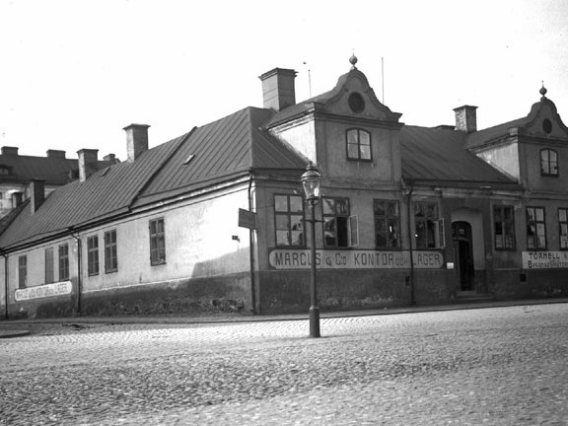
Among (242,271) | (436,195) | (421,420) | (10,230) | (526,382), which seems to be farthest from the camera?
(10,230)

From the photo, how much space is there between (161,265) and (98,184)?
1223 cm

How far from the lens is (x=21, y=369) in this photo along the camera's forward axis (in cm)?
1156

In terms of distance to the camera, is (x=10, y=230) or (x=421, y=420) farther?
(x=10, y=230)

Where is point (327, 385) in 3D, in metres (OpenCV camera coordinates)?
(0.42, 1.65, 8.26)

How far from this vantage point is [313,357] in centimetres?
1118

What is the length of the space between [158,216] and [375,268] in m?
8.67

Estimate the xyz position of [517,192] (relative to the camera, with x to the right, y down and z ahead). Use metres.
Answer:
(9.87, -0.86, 36.46)

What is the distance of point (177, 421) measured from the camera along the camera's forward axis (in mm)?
6582

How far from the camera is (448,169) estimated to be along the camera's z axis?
35.8m

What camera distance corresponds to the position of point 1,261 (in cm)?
4861

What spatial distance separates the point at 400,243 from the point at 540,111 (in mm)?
10584

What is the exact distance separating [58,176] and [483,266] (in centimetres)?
5203

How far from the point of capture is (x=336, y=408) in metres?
6.81

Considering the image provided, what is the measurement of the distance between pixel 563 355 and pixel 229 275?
65.5ft

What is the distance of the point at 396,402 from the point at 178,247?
994 inches

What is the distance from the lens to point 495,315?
21.4 metres

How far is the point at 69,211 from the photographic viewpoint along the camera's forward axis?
43.3 m

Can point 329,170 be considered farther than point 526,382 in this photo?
Yes

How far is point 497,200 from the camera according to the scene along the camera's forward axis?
35922 mm

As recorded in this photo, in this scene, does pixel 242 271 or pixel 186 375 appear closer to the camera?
pixel 186 375

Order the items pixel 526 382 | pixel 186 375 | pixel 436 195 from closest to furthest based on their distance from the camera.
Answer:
pixel 526 382 < pixel 186 375 < pixel 436 195

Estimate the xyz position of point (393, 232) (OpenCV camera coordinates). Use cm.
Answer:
(411, 72, 3221)
